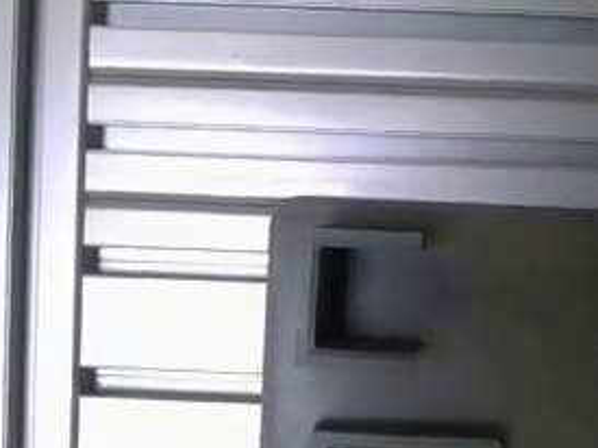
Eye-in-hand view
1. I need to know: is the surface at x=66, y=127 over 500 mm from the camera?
No
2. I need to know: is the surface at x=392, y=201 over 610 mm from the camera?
No
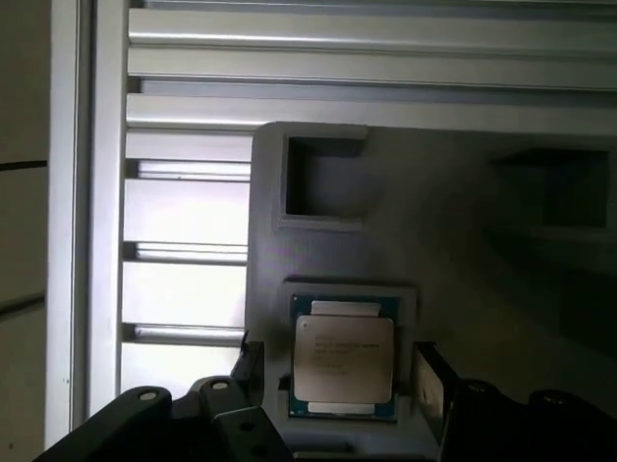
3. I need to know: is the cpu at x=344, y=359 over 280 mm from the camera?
No
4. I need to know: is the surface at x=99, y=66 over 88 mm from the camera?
Yes
